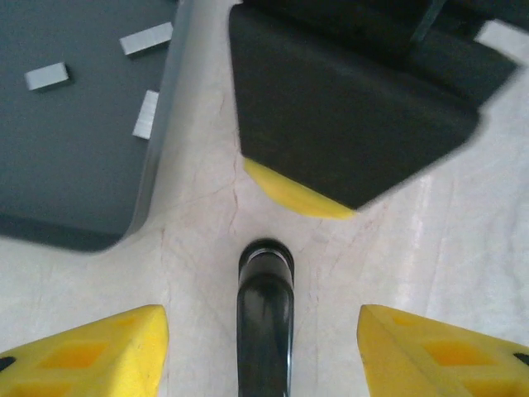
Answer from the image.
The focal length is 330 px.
[request] If the gripper moves 30 centimeters in the direction it points, is it still short of the dark-grey tray @ <74, 174>, or not?
[reply] No.
[request] Side offset from my fingertips to the dark-grey tray @ <74, 174> (centimetres)? Count right as positive.
[reply] -12.6
[request] Estimate how far the slim black stapler @ <264, 318> sits to the left or right of the gripper tips. Use centimetres. Positive means right.
[reply] 0.2
[request] Going 10 centimeters along the direction the fingers point: short of the slim black stapler @ <264, 318> still?
[reply] No.
